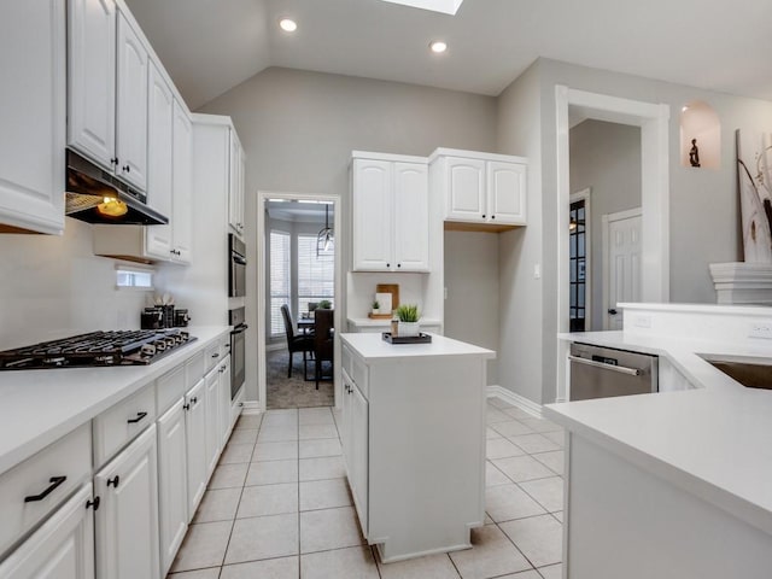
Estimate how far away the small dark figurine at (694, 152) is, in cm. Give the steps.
Edge pixels: (692, 138), (695, 167)
True size ≈ 31.9 cm
Size in the image = √((695 − 692)² + (167 − 138)²) = 29 px
Focal length ≈ 370 px
Distance = focal length × true size / size in the image = 370 × 31.9 / 29 = 407.0 cm
